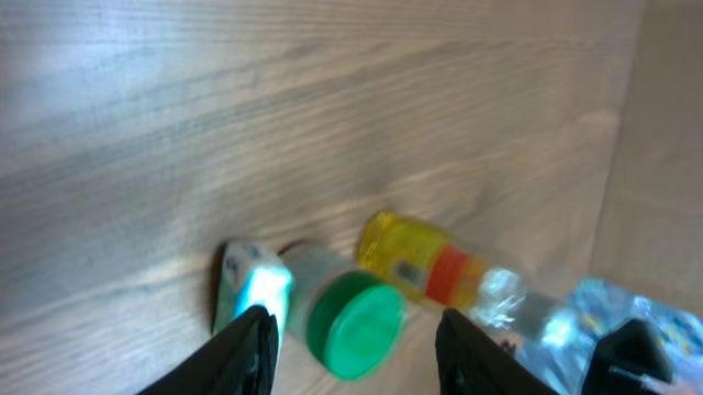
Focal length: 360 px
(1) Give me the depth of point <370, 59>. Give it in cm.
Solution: Its depth is about 27.7 centimetres.
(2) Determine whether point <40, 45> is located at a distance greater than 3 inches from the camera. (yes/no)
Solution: yes
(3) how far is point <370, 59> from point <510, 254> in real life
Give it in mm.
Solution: It comes to 401 millimetres.
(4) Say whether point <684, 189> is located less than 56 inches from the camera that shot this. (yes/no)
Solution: yes
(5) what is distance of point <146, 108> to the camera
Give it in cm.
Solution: The depth is 18.8 centimetres.
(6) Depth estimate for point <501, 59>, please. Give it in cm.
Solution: The depth is 39.7 centimetres.
